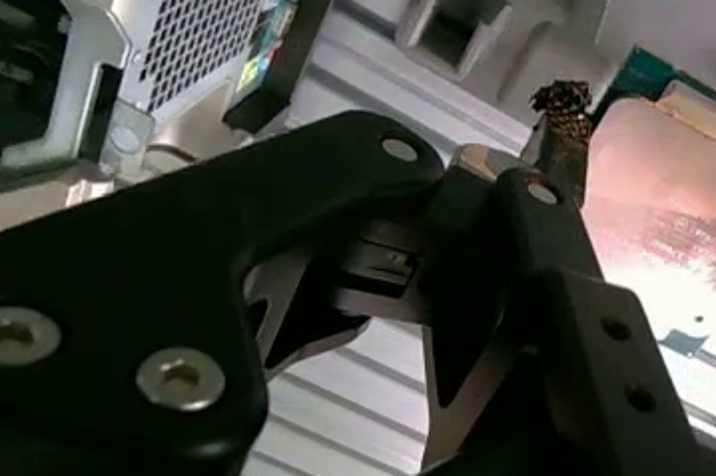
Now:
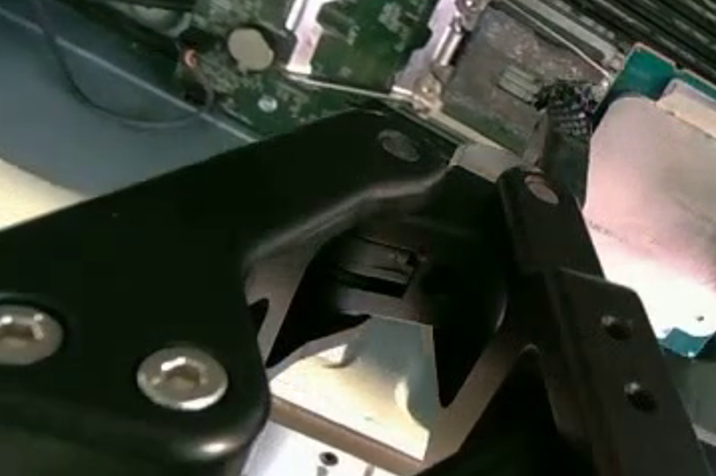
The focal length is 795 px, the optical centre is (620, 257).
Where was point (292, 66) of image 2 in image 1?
out of view
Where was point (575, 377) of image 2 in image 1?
on the gripper
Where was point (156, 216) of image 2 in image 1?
on the gripper
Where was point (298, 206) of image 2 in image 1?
on the gripper
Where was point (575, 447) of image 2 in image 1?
on the gripper
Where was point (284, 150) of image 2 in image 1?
on the gripper
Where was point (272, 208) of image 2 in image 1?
on the gripper
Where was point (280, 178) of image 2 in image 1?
on the gripper
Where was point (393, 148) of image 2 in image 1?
on the gripper
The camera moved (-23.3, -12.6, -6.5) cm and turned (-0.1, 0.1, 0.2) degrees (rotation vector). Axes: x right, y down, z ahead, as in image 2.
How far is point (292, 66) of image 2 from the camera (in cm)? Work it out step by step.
In image 1: out of view, so can't triangulate
Depth ≈ 32.0 cm
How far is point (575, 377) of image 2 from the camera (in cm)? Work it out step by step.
In image 1: it moves with the camera, so can't triangulate
Depth ≈ 7.8 cm
